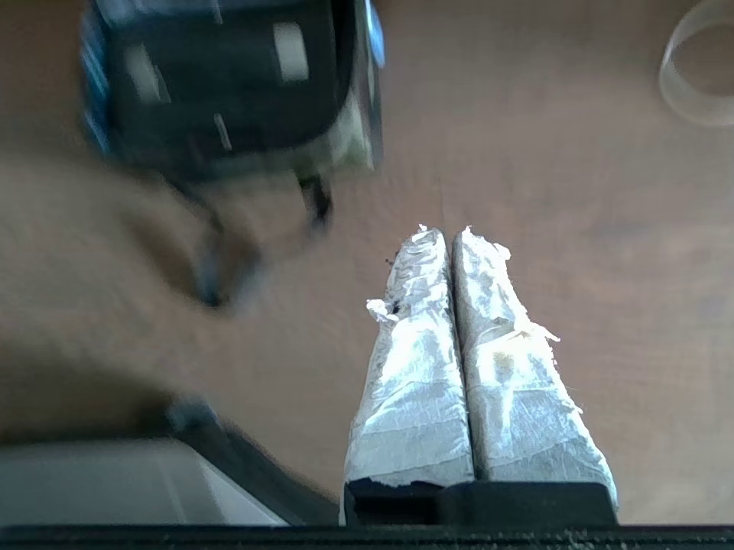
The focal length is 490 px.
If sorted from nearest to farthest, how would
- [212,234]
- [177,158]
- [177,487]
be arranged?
1. [177,487]
2. [177,158]
3. [212,234]

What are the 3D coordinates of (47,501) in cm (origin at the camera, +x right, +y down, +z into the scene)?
(-27.0, 19.3, 43.9)

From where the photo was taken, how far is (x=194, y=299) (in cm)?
70.0

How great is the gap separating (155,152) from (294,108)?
156 mm

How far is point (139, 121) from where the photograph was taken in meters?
0.563

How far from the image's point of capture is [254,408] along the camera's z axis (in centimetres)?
67.6

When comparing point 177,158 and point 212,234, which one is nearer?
point 177,158

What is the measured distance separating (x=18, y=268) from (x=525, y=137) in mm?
736

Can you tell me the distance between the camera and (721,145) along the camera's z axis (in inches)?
23.69

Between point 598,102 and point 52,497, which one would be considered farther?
point 598,102

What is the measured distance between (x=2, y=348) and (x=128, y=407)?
0.678 ft

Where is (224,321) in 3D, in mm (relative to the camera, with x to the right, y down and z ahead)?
(-193, 65, 691)

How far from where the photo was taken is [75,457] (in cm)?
43.3

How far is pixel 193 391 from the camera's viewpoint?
0.690m

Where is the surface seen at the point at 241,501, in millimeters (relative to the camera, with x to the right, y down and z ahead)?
(-103, 188, 416)

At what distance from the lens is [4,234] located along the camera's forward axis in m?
0.751

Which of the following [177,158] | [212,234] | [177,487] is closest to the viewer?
[177,487]

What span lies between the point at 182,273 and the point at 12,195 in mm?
286

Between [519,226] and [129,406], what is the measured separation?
58.4cm

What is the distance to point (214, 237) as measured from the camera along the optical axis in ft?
2.306

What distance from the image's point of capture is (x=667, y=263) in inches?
23.74

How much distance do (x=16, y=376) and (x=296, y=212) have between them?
46.1 centimetres

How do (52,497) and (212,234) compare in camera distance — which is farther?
(212,234)
